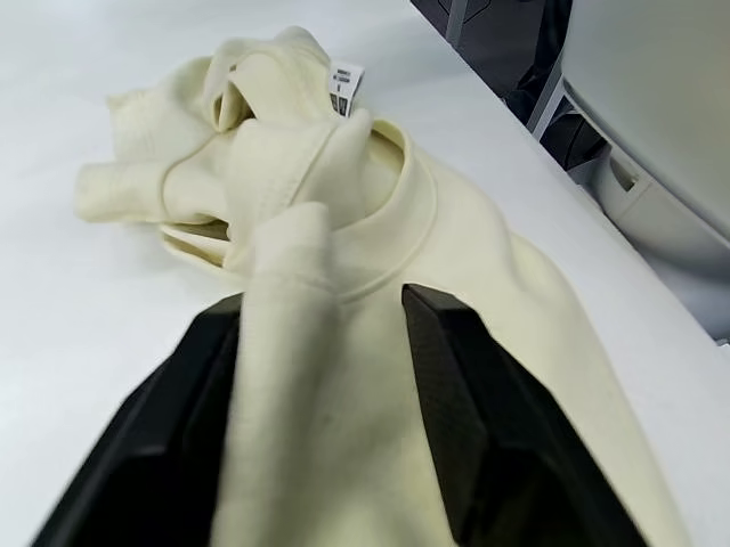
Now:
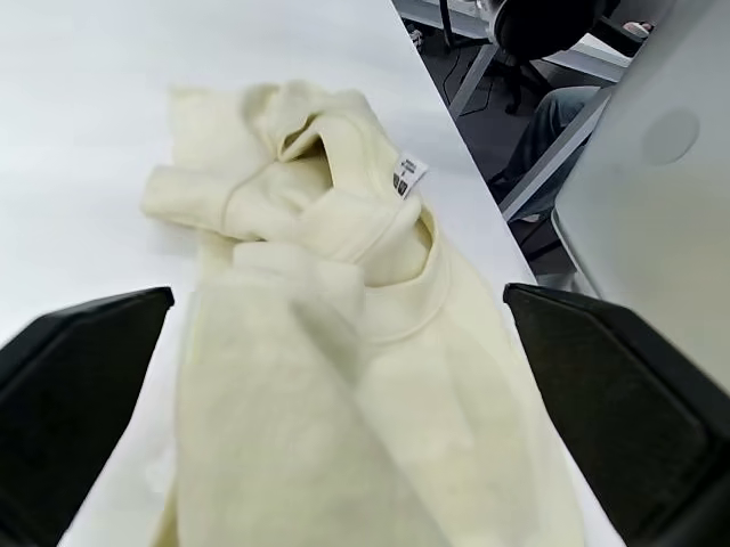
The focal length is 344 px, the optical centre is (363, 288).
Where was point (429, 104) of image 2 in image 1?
[398, 13]
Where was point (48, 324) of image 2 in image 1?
on the gripper
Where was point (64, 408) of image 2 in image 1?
on the gripper
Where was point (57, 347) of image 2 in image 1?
on the gripper
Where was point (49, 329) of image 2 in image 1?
on the gripper
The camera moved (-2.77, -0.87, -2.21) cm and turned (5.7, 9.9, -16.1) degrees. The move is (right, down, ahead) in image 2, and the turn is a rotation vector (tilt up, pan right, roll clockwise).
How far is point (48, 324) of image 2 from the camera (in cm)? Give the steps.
Match in image 1: it moves with the camera, so can't triangulate
Depth by eye ≈ 6.4 cm
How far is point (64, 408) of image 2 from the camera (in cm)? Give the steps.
Match in image 1: it moves with the camera, so can't triangulate
Depth by eye ≈ 6.2 cm
